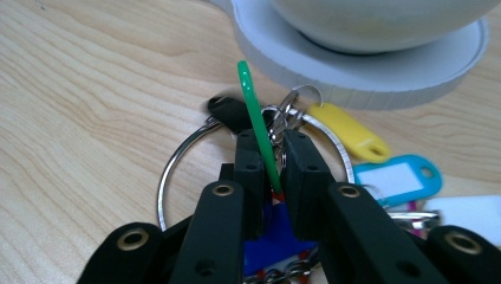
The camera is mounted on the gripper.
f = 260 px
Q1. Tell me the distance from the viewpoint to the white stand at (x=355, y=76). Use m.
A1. Roughly 0.142 metres.

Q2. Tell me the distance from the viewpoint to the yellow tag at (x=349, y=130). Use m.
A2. Roughly 0.134 metres.

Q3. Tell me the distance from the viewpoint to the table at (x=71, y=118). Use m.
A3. Roughly 0.145 metres.

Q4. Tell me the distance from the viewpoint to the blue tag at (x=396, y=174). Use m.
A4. Roughly 0.119 metres.

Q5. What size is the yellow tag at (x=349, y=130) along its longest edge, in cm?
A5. Around 4.7 centimetres, longest side.

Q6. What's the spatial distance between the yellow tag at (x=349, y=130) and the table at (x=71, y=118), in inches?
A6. I get 6.1 inches.

